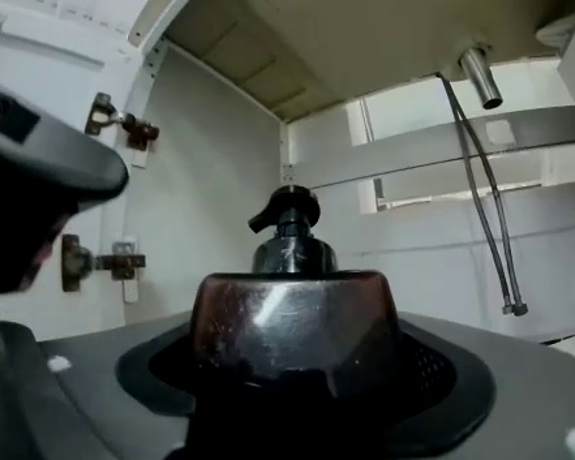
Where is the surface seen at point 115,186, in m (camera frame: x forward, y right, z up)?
(0.099, -0.107, 0.024)

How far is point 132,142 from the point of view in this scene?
0.749 ft

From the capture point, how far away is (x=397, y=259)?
1.320ft

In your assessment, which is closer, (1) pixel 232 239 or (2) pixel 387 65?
(2) pixel 387 65

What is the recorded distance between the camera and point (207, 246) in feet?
1.112

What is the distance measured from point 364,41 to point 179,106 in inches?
12.80

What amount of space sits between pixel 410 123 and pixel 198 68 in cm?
49.2

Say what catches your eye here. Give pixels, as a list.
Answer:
- dark brown glossy pump bottle (287, 215)

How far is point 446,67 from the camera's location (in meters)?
0.194

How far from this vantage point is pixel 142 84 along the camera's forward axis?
0.227 m

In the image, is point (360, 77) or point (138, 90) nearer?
point (138, 90)

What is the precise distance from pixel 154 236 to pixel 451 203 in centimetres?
54.8

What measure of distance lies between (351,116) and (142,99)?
47.5cm

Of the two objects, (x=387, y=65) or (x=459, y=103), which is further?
(x=459, y=103)

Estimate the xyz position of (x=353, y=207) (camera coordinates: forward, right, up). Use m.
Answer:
(0.456, 0.161, 0.052)

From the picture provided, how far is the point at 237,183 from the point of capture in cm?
40.4

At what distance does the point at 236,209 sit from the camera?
399mm

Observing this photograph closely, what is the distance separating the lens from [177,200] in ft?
0.970
